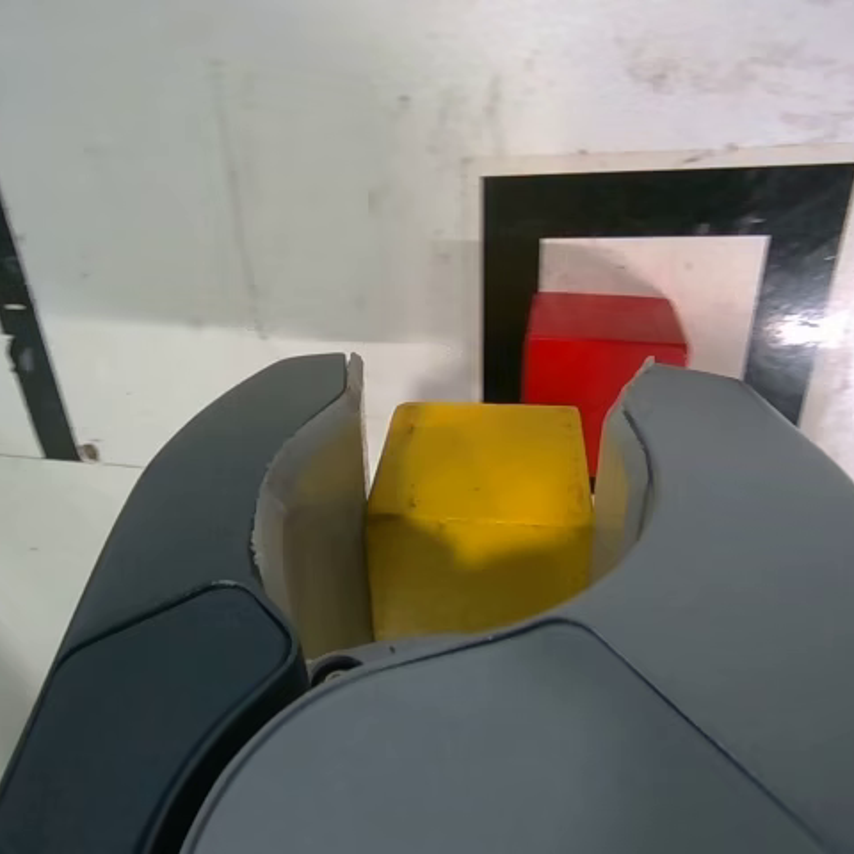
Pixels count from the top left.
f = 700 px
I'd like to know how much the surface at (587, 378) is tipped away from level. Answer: 3 deg.
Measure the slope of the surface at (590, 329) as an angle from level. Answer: 88 deg.
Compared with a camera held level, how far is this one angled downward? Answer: 61 deg.
